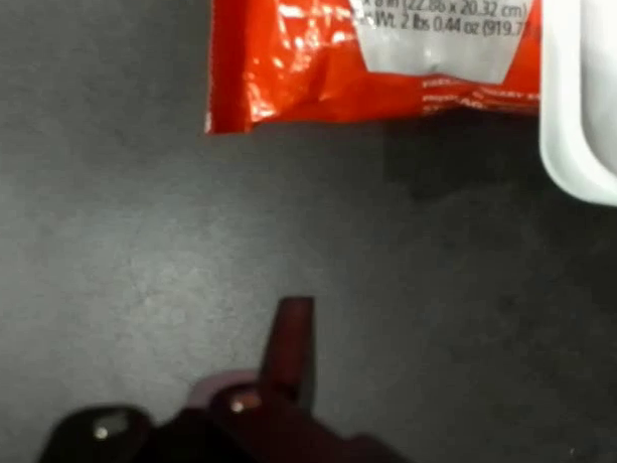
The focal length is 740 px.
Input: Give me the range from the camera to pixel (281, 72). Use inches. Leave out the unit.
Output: 7.7
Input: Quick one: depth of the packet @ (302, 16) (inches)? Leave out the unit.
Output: 7.3
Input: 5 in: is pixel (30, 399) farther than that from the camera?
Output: yes
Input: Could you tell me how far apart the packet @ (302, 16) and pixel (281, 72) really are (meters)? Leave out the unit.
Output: 0.016
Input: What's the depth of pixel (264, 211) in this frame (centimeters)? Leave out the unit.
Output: 23.9
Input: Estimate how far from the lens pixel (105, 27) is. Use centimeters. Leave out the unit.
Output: 23.4
